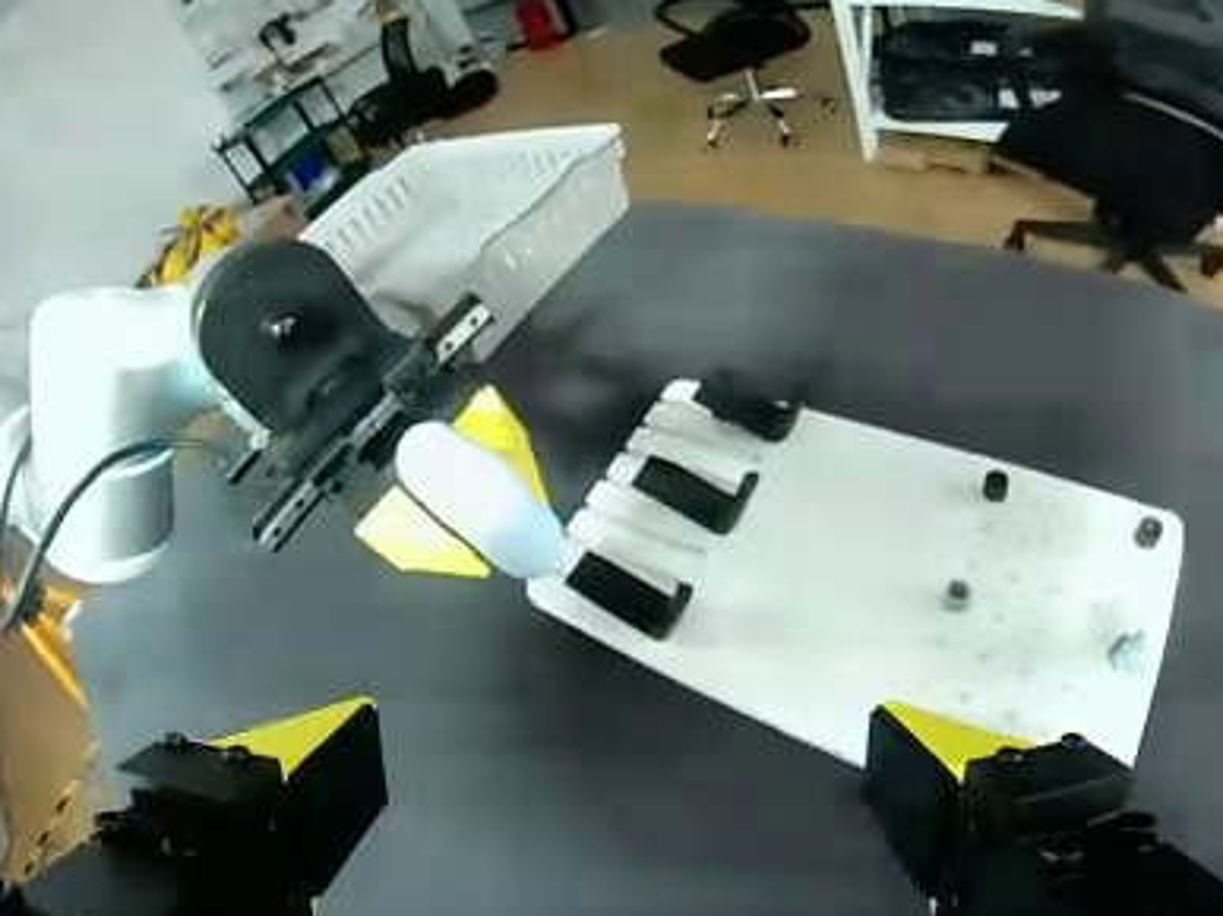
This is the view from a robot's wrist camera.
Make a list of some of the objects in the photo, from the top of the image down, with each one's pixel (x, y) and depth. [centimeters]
black office chair: [415, 96], 274.9 cm
cardboard box: [899, 153], 179.0 cm
white plastic basket: [497, 219], 64.7 cm
cardboard box: [276, 219], 276.9 cm
black plastic block: [718, 510], 31.3 cm
white board: [870, 566], 28.9 cm
black plastic block: [617, 592], 29.8 cm

